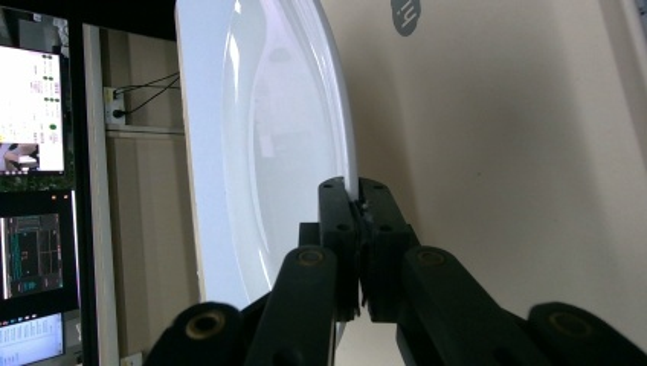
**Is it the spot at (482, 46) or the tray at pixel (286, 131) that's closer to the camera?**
the spot at (482, 46)

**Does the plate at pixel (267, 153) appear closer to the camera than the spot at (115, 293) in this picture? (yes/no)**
yes

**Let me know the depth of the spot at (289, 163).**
8 in

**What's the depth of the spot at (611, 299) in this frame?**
5 in

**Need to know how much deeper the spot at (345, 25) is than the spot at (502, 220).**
3 in

